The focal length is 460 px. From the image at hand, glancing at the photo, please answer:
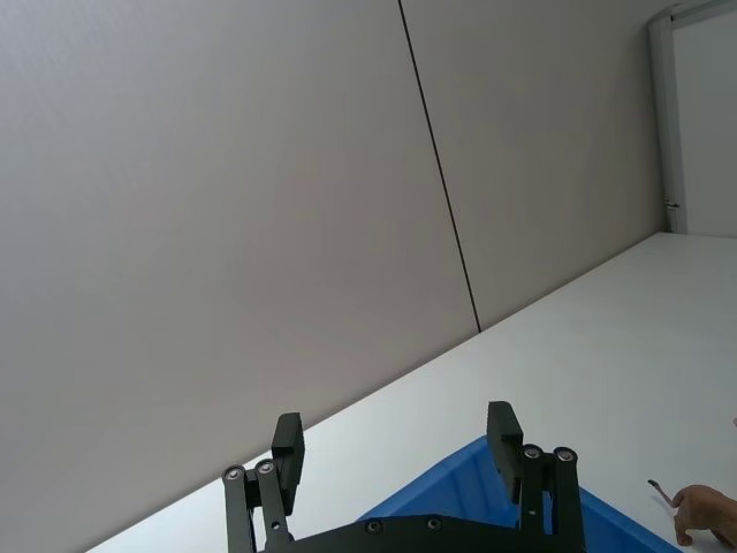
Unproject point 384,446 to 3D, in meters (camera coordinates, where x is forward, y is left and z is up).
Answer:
(0.493, -0.015, -0.192)

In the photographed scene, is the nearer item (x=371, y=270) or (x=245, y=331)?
(x=245, y=331)

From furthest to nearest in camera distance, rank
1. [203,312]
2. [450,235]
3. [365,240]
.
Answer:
[450,235] → [365,240] → [203,312]

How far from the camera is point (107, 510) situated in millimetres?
478

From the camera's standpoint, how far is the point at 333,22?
0.51 m

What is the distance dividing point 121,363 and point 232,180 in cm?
22.2

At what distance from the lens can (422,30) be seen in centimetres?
55.7

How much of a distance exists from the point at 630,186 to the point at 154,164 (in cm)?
73.3

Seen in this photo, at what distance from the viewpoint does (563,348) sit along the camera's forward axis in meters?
0.57

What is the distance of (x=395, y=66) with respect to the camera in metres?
0.55

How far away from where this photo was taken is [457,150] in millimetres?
608

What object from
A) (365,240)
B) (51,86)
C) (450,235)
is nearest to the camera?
(51,86)

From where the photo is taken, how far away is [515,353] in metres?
0.59

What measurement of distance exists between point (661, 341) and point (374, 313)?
0.34 metres

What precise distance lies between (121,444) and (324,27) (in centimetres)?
50.4

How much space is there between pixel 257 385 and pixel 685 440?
17.00 inches

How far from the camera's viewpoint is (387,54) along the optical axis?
1.785ft

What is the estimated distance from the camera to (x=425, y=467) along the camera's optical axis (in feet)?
1.47

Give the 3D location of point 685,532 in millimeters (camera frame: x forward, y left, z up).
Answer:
(322, -226, -188)

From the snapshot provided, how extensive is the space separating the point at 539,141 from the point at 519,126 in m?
0.04

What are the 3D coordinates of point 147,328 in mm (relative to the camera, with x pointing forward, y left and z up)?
(472, 233, -62)

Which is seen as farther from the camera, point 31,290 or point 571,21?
point 571,21

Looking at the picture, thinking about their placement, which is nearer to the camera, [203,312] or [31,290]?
[31,290]
